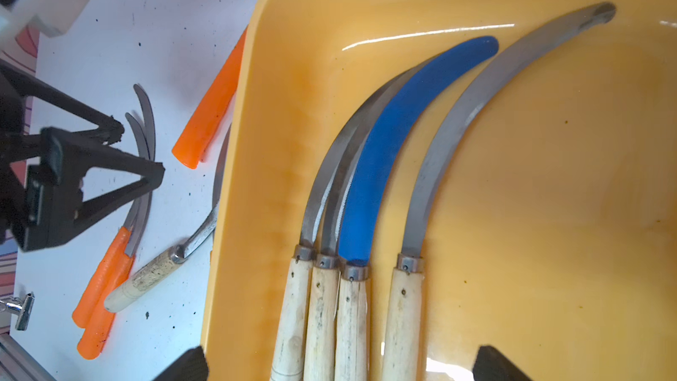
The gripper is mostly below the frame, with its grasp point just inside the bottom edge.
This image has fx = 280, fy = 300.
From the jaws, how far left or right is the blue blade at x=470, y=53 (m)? Around 0.078m to the right.
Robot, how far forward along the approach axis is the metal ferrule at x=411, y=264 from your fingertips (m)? Approximately 0.079m.
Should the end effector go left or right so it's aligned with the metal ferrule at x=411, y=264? It's right for the metal ferrule at x=411, y=264.
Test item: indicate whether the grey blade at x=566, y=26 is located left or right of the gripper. That's right.
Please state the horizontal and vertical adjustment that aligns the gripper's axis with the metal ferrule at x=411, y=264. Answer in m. Move 0.041m to the right and 0.023m down.
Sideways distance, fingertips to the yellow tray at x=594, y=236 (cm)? Should be 13.4cm to the right.
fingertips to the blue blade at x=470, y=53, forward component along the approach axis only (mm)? 137mm in the pointing direction.
